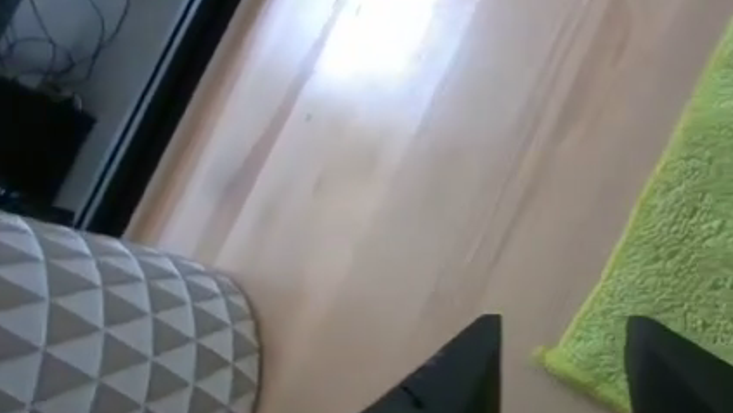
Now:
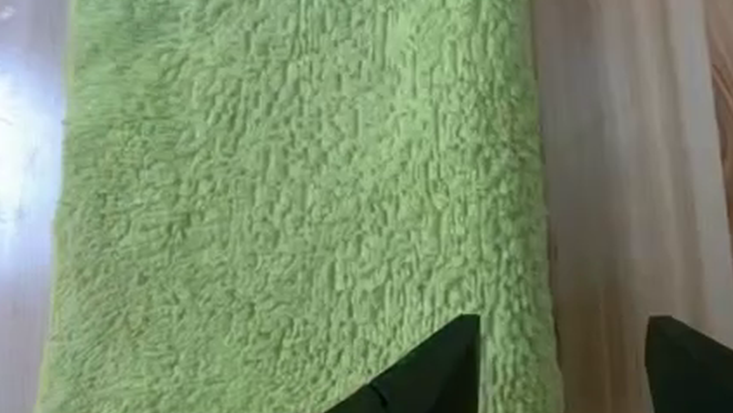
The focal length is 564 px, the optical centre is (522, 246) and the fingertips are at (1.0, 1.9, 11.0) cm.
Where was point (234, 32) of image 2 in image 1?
out of view
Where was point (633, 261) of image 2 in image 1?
out of view
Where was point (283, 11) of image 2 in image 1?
out of view
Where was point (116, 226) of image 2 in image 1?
[707, 225]
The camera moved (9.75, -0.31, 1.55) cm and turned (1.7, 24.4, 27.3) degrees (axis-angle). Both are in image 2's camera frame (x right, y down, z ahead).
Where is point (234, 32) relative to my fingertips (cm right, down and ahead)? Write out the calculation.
Match in image 1: out of view, so can't triangulate
Depth ≈ 17.1 cm
Right of the camera = (x − centre x) × depth / focal length = (234 − 522) × 17.1 / 564 = -8.7 cm
Down from the camera = (y − centre y) × depth / focal length = (32 − 246) × 17.1 / 564 = -6.5 cm
From the fingertips = (right, down, depth) − fingertips = (-8.7, -6.5, 17.1) − (1.0, 1.9, 11.0) = (-9.7, -8.4, 6.1) cm
Between the fingers? no
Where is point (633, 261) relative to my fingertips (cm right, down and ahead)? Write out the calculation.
Match in image 1: out of view, so can't triangulate
Depth ≈ 14.5 cm
Right of the camera = (x − centre x) × depth / focal length = (633 − 522) × 14.5 / 564 = 2.9 cm
Down from the camera = (y − centre y) × depth / focal length = (261 − 246) × 14.5 / 564 = 0.4 cm
From the fingertips = (right, down, depth) − fingertips = (2.9, 0.4, 14.5) − (1.0, 1.9, 11.0) = (1.9, -1.5, 3.5) cm
Between the fingers? no
